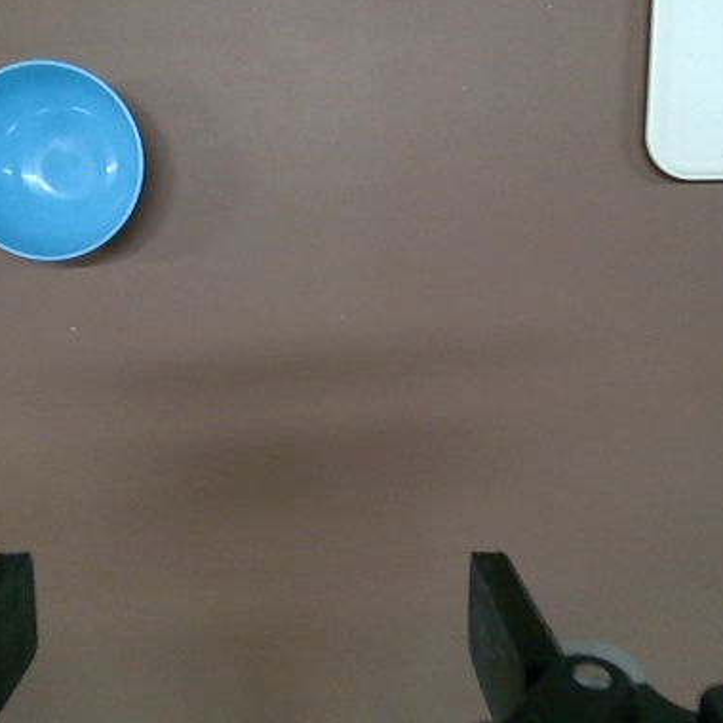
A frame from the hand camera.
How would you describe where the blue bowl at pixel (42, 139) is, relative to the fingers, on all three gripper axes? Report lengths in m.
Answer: left by 0.176 meters, up by 0.138 meters, forward by 0.377 meters
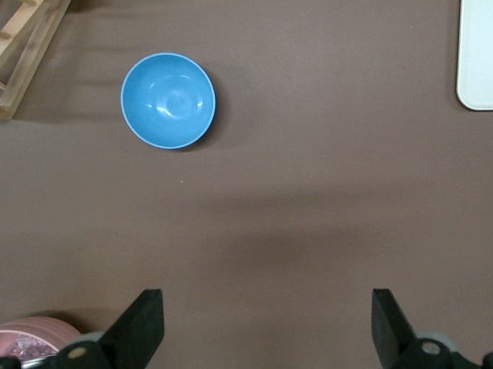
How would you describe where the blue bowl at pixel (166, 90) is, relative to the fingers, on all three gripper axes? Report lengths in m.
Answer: left by 0.176 meters, up by 0.138 meters, forward by 0.377 meters
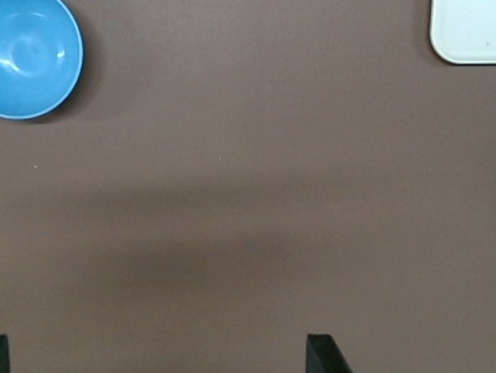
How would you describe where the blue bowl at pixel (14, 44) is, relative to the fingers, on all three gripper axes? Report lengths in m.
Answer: left by 0.175 meters, up by 0.145 meters, forward by 0.374 meters
